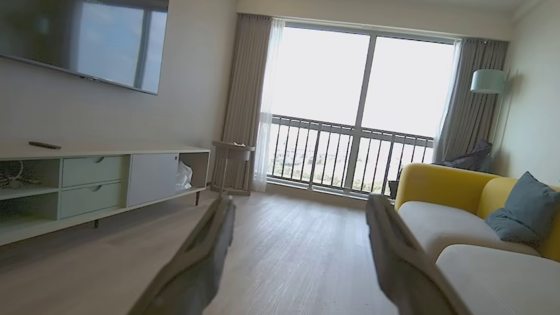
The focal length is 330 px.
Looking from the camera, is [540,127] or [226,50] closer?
[540,127]

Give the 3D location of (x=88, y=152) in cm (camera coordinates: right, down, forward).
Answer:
(-87.5, -2.3, 154.1)

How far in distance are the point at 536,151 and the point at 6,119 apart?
10.130 ft

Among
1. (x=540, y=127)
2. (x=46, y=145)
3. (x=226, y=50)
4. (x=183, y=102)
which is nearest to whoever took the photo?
(x=46, y=145)

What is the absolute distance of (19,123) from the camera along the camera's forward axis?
5.094ft

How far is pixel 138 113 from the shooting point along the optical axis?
90.69 inches

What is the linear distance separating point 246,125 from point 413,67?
186.8 centimetres

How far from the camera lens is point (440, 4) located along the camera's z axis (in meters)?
3.12

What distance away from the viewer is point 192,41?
2.81 metres

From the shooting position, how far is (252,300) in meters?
1.41

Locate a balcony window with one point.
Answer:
[365,111]

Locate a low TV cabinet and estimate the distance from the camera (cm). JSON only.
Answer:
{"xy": [40, 192], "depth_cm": 137.1}

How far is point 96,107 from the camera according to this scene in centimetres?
195.6

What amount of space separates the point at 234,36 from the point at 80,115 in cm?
205.1

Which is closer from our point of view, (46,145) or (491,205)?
(46,145)

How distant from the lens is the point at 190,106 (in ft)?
9.58

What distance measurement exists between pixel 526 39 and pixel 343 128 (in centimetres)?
181.5

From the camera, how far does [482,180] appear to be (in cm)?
223.0

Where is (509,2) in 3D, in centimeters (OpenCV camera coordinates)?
(209.6, -141.3, 281.9)
